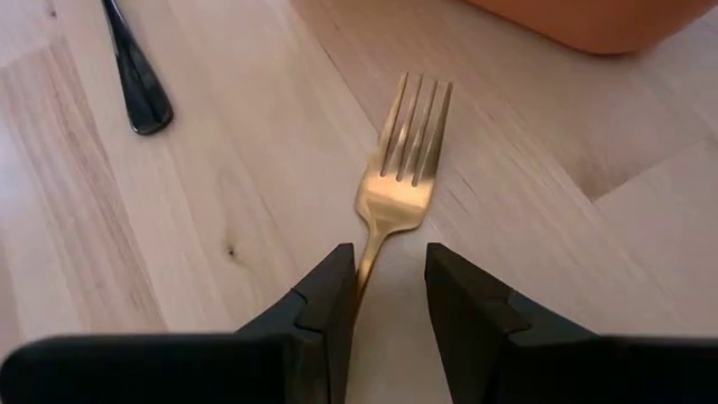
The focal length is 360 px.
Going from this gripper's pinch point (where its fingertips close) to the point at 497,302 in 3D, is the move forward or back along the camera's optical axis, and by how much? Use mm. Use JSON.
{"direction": "back", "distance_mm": 40}

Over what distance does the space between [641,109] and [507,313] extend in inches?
4.10

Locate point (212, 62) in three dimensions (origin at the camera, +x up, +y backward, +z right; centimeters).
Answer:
(5.8, -14.9, -5.9)

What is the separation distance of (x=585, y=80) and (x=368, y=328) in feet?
0.373

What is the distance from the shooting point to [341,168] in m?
0.129

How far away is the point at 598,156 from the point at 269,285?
0.117 meters

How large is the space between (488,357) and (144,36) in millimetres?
179

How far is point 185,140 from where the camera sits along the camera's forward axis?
14.0 centimetres

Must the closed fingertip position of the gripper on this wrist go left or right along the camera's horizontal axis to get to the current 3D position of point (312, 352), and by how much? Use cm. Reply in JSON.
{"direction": "left", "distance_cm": 1.7}

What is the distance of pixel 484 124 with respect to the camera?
0.127 metres

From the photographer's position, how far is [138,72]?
0.149m

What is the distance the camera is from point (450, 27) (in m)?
0.140

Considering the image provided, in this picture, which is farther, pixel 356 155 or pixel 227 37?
pixel 227 37

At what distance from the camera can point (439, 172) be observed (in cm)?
12.4

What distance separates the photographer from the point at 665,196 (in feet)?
0.372

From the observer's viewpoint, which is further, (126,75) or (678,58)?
(126,75)

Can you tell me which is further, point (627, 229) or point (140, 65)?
point (140, 65)

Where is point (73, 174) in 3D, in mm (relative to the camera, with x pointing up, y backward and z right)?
(12, -141, -111)

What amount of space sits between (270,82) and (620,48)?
123 millimetres

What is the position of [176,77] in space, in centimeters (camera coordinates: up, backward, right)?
(5.2, -14.9, -7.4)

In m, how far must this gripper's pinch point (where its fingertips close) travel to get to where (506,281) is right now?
0.036

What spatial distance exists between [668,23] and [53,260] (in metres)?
0.216

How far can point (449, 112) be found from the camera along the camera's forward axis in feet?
0.426

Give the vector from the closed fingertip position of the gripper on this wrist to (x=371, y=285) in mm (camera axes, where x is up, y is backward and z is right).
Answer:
(-7, -7, -6)

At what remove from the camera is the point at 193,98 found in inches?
5.70
